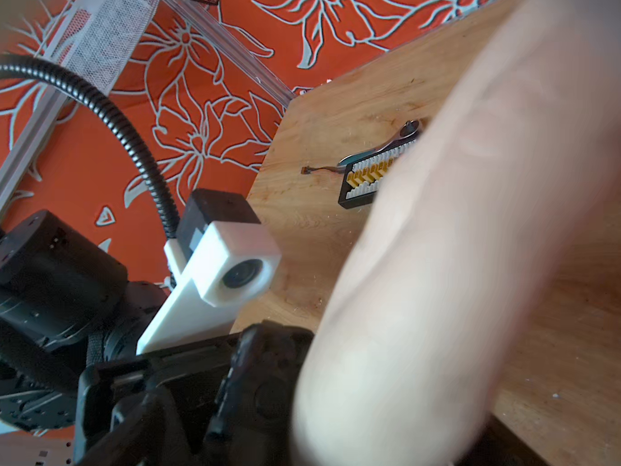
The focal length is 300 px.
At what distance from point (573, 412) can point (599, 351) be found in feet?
0.134

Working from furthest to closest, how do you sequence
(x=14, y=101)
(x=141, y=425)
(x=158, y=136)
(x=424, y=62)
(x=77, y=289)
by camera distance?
(x=158, y=136)
(x=14, y=101)
(x=424, y=62)
(x=77, y=289)
(x=141, y=425)

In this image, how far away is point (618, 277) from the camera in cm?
21.0

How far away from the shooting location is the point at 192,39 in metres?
0.744

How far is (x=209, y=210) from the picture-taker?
157 mm

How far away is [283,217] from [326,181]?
116mm

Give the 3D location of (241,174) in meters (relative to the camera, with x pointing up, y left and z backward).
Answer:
(0.149, 0.189, -0.826)

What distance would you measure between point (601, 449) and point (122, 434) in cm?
25.8

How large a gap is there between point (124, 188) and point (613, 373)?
0.791 meters

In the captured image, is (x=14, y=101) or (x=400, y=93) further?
(x=14, y=101)

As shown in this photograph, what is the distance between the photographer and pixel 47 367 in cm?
20.3

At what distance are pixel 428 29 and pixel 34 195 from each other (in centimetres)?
79.1

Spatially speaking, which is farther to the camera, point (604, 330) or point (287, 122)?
point (287, 122)

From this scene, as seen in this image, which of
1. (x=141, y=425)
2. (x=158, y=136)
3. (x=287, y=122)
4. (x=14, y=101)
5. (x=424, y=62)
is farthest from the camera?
(x=287, y=122)

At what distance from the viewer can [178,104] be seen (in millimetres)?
733

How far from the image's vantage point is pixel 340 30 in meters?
0.612

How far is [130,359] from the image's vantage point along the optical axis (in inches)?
6.01

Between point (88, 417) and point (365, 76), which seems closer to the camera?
point (88, 417)

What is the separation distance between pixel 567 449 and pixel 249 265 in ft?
0.746

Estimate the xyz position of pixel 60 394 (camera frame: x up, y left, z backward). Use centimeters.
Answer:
(-11.0, 18.3, -21.7)

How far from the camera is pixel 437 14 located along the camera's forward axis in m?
0.499

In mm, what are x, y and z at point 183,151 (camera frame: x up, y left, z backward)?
(188, 314, -746)

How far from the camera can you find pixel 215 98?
782 millimetres
